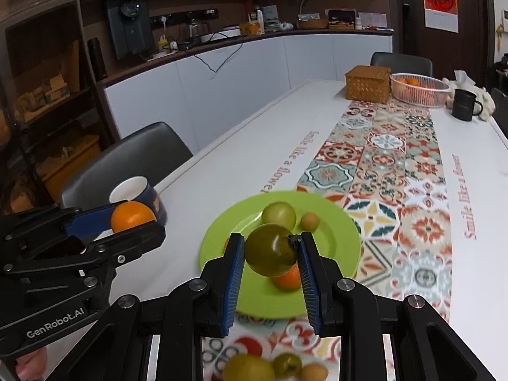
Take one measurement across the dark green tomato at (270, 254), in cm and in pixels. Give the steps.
True size ≈ 2.6 cm
Endpoints: (262, 225), (276, 276)
Apparent size = sqrt((276 - 262)^2 + (276 - 225)^2) = 53 px
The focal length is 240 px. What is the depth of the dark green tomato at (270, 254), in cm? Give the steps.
Depth = focal length * true size / apparent size = 240 * 2.6 / 53 = 11.8 cm
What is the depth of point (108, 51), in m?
1.00
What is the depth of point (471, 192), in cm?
35.0
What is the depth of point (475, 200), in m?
0.33
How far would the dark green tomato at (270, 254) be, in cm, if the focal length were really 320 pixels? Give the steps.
Depth = focal length * true size / apparent size = 320 * 2.6 / 53 = 15.7 cm
